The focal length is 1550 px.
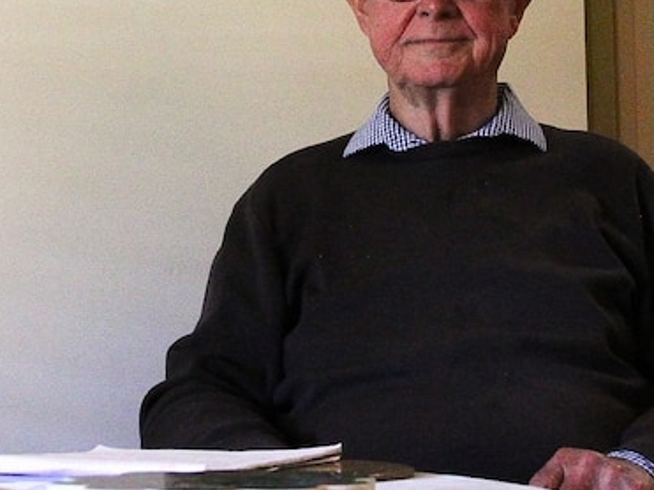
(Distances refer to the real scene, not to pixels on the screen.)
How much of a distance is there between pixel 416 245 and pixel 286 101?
0.54 metres

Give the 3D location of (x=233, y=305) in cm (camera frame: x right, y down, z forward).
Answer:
(-12, 8, 199)

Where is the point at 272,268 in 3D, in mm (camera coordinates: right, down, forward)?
(-70, 31, 1997)

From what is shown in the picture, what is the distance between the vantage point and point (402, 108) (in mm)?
2132

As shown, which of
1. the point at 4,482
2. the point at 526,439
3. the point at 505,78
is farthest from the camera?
the point at 505,78

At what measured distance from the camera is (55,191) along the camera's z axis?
229 centimetres

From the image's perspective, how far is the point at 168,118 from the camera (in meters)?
2.34

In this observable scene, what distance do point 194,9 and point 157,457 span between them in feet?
3.80

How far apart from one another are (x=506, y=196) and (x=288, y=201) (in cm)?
29

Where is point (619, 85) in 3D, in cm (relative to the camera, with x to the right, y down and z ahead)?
(76, -42, 400)

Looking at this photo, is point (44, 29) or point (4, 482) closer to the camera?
point (4, 482)

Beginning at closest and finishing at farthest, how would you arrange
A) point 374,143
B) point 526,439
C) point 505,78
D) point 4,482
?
point 4,482
point 526,439
point 374,143
point 505,78

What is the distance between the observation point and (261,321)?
198 centimetres

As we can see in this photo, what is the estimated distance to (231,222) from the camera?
209 centimetres

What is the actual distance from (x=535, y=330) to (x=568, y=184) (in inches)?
9.5

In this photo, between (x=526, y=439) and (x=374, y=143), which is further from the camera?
(x=374, y=143)

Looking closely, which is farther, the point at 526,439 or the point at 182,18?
the point at 182,18

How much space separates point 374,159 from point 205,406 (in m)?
0.43

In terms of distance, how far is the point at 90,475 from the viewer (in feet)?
3.77

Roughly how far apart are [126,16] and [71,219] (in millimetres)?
311

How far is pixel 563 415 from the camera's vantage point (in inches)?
69.0

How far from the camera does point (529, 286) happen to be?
188cm

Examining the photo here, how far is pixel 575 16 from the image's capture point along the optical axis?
8.32 ft
